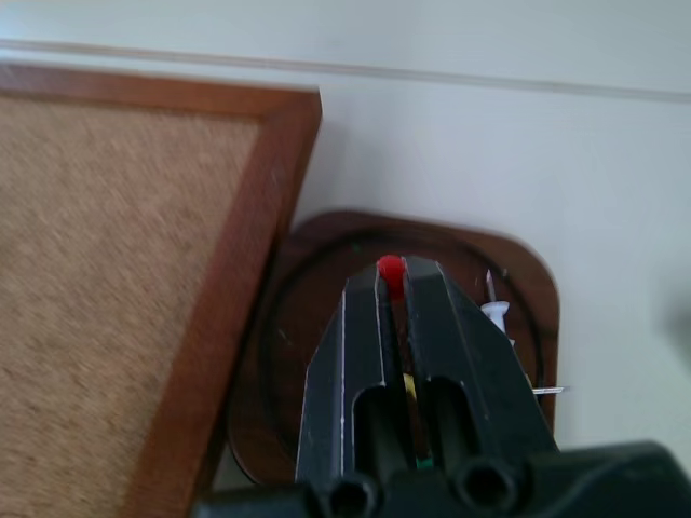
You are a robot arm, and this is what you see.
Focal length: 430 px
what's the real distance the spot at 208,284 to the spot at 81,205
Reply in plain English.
6.2 cm or so.
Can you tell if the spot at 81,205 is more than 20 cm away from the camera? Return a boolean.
False
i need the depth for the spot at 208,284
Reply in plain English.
Maybe 13.5 cm.
